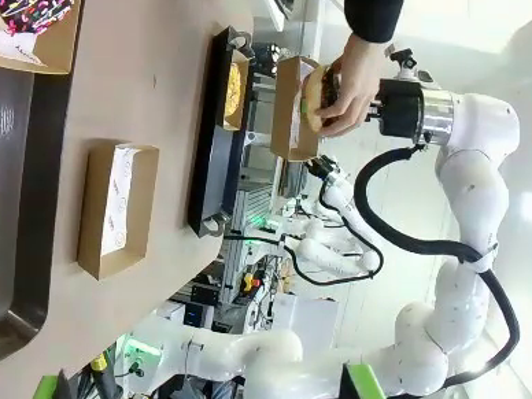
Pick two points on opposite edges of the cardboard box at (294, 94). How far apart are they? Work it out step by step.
Physical span ≈ 14.2 cm
Endpoints: (294, 56), (294, 161)
Apparent span = 161 - 56 = 105 px
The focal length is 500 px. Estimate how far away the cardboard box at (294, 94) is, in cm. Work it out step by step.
Distance from the camera = focal length × physical span / apparent span = 500 × 14.2 / 105 = 67.6 cm
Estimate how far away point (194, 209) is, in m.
0.89
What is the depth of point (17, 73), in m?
0.35
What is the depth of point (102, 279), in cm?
54.5
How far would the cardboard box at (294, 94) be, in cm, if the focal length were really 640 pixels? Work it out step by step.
Distance from the camera = focal length × physical span / apparent span = 640 × 14.2 / 105 = 86.6 cm
